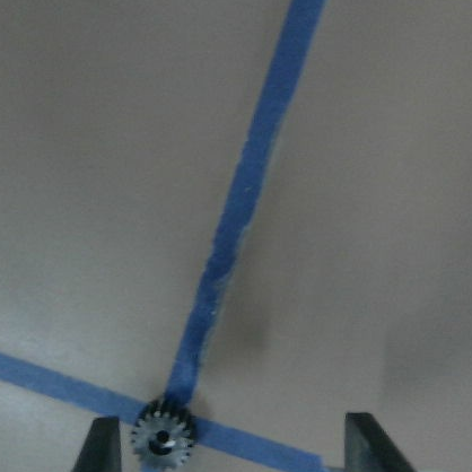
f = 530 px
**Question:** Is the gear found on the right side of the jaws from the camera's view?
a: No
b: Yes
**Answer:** a: No

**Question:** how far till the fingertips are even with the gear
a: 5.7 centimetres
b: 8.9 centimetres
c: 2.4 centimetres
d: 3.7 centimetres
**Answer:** c: 2.4 centimetres

